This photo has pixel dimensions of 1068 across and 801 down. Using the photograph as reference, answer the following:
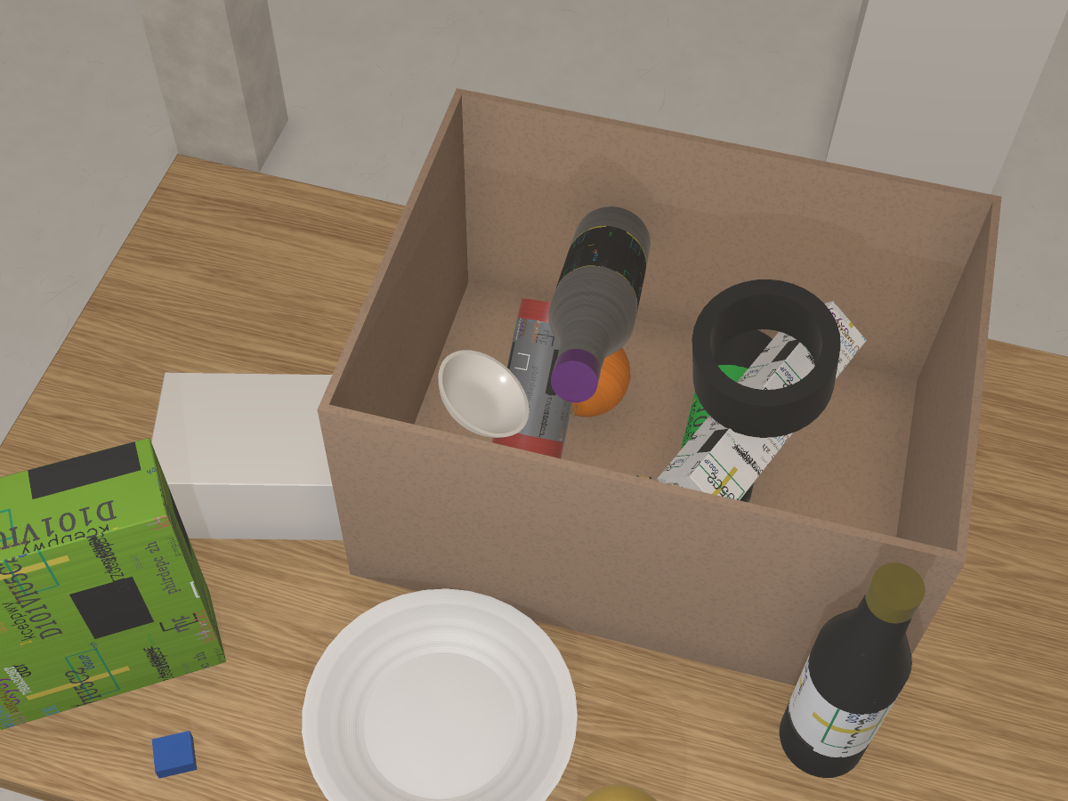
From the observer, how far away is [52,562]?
0.820 meters

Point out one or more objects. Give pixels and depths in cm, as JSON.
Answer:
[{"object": "plate", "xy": [440, 704], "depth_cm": 97.7}, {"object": "bowl", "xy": [482, 394], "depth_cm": 101.9}]

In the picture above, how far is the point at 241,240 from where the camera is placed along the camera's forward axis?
122.5cm

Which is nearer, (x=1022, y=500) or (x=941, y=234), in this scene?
(x=941, y=234)

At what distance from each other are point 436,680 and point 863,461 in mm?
383

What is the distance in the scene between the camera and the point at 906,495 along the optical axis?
1.058m

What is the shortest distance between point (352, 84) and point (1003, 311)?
1.179 metres

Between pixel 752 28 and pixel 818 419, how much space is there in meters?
1.612

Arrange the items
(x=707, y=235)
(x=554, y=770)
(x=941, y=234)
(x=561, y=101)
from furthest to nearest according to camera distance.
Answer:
(x=561, y=101), (x=707, y=235), (x=941, y=234), (x=554, y=770)

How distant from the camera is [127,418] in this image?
43.89 inches

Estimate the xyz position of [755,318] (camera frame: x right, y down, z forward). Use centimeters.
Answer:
(15.9, -5.9, 99.3)

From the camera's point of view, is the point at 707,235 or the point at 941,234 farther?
the point at 707,235

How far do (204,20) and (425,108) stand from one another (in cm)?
47.0

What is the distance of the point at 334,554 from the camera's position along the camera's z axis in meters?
1.048

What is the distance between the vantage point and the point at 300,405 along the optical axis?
3.368 ft

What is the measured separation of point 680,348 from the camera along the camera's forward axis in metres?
1.161

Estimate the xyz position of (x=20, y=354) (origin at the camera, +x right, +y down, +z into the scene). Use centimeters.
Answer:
(-78.6, -7.0, 210.8)

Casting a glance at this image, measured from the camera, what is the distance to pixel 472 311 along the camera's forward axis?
1179 millimetres
